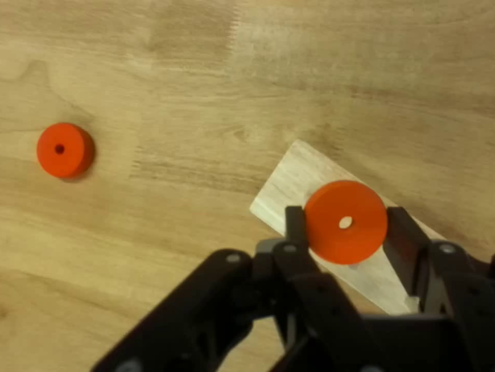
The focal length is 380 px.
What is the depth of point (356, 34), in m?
0.24
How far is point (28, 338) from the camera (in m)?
0.26
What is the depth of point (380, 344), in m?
0.08
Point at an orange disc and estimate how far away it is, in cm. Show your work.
Position in the image: (344, 239)
Opposite edges: (342, 180), (350, 264)
Size in the image = √((350 − 342)² + (264 − 180)²) = 84 px
Actual size ≈ 3.8 cm
Distance from the camera = focal length × actual size ÷ size in the image = 380 × 3.8 ÷ 84 = 17.2 cm
